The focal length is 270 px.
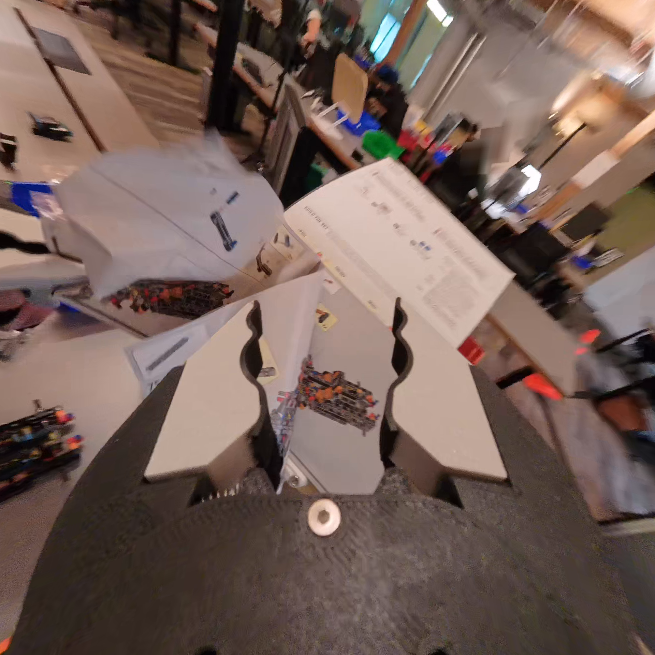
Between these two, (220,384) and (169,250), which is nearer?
(220,384)

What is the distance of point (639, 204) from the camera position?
4.934m

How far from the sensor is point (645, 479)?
2765mm

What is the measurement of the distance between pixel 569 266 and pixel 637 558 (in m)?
3.697

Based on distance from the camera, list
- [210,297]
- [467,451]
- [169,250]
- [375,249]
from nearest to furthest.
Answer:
[467,451], [169,250], [210,297], [375,249]

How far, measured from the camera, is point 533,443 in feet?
0.219

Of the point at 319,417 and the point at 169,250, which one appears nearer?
the point at 169,250

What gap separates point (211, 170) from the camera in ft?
0.573

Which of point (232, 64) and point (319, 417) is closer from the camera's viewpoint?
point (319, 417)

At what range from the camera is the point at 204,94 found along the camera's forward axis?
2711mm

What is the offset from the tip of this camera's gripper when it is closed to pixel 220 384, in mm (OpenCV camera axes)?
(-32, 32, -71)

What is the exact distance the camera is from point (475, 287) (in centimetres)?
38.6

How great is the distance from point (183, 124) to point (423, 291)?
3213 mm

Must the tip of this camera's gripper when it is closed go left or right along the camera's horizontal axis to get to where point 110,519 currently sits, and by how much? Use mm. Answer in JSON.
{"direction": "left", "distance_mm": 42}

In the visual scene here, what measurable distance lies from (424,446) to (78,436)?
471 millimetres

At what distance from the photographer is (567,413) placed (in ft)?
9.164

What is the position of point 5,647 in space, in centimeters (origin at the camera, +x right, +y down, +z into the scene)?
(-30.8, 30.6, 26.3)

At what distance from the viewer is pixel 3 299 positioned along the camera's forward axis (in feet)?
0.626

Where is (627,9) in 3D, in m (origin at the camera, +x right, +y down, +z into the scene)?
(4.151, -4.402, 3.806)

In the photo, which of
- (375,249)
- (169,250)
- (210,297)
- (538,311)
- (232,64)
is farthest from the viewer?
(538,311)

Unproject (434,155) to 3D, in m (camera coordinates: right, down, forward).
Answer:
(1.359, -2.191, 3.492)

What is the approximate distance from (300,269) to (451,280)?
0.687ft

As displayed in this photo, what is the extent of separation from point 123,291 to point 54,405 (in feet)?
1.062

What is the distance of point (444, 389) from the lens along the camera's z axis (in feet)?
0.266

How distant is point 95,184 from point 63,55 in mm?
1338

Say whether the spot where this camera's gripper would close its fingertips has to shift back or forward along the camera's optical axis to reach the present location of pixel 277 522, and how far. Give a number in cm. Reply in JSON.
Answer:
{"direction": "back", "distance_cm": 10.4}

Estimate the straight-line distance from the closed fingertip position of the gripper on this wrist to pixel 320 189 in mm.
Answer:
291
